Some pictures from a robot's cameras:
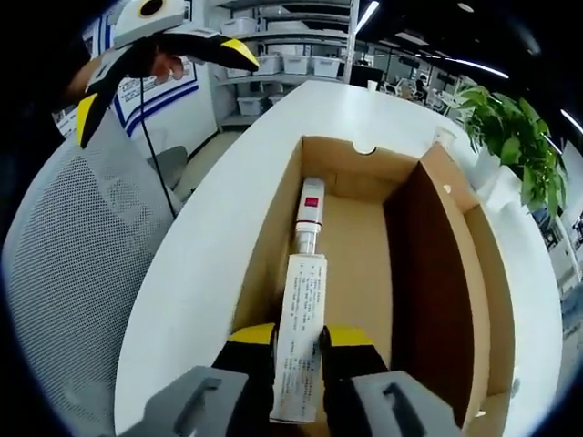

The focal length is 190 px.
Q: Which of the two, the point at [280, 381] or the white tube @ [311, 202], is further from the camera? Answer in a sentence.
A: The white tube @ [311, 202] is farther.
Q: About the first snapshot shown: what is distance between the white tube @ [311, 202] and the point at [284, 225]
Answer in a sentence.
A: It's about 0.047 metres.
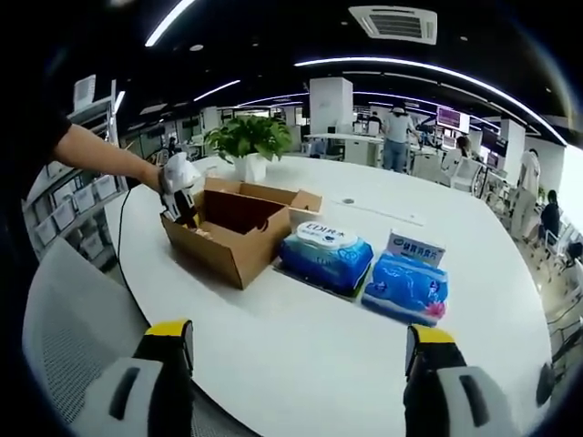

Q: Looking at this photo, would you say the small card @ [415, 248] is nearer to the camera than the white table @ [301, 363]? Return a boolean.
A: false
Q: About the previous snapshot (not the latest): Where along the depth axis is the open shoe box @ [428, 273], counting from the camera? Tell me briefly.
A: Somewhere near 0.150 metres.
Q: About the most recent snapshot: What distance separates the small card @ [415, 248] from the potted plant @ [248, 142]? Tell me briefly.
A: Roughly 0.651 metres in a straight line.
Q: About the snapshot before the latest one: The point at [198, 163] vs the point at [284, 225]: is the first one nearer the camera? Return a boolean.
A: false
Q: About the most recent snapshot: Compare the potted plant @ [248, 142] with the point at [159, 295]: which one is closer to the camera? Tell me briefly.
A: Should be the point at [159, 295].
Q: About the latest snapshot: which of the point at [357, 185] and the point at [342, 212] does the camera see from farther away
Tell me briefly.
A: Farther: the point at [357, 185]
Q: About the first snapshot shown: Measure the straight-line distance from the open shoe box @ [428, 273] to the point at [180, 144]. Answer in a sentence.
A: It comes to 2.065 metres.
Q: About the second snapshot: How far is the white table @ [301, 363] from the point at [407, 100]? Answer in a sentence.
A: It comes to 6.992 metres.
